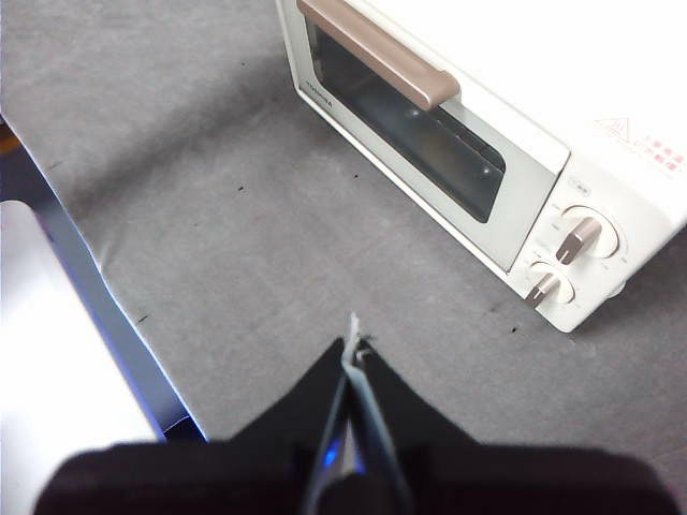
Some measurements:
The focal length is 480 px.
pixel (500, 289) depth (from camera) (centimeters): 43.3
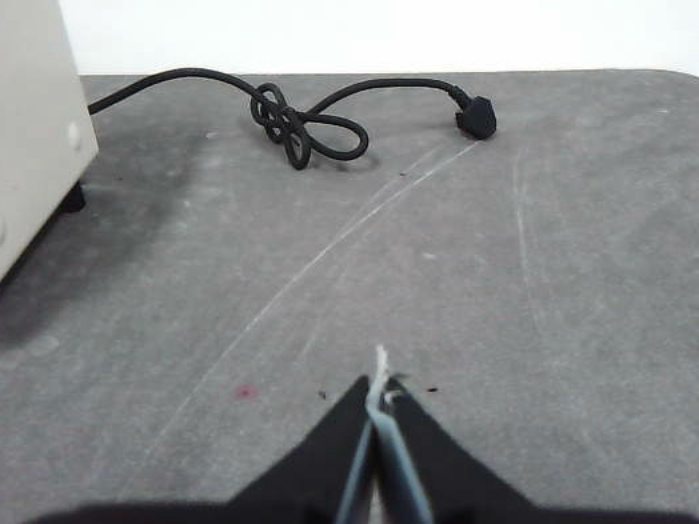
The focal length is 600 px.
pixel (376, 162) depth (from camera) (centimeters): 49.6
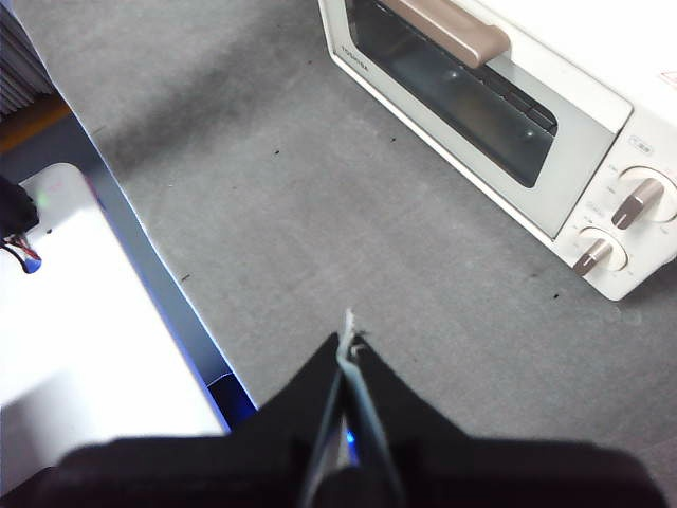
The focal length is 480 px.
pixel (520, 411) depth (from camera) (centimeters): 36.9
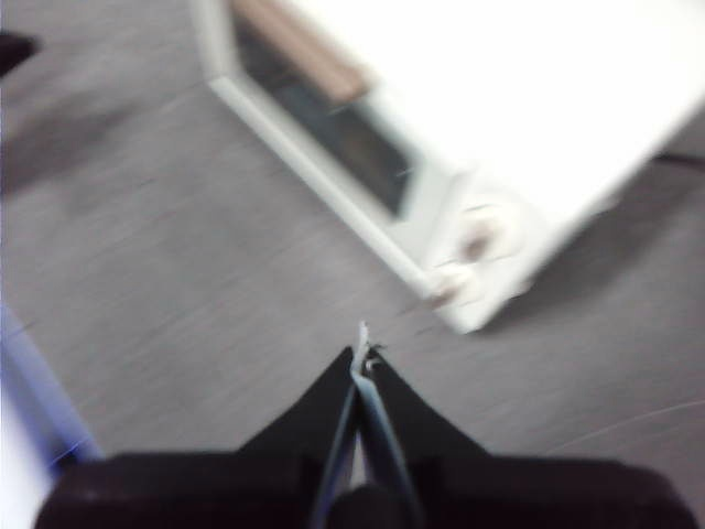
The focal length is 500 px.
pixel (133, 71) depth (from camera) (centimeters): 52.5
